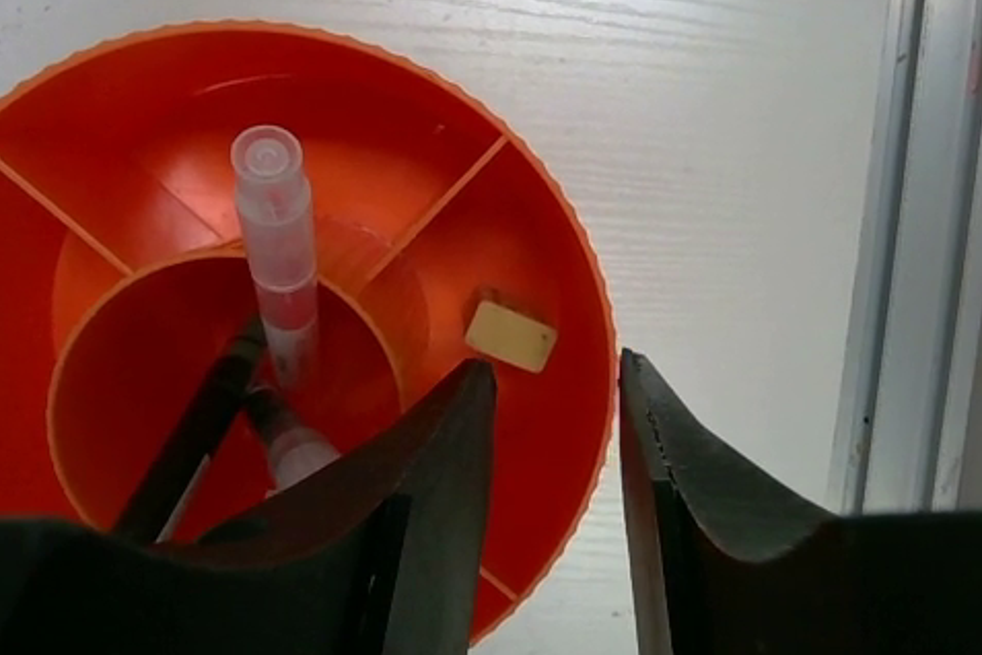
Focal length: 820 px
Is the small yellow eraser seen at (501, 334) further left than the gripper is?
Yes.
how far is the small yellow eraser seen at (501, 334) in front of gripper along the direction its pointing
1.8 inches.
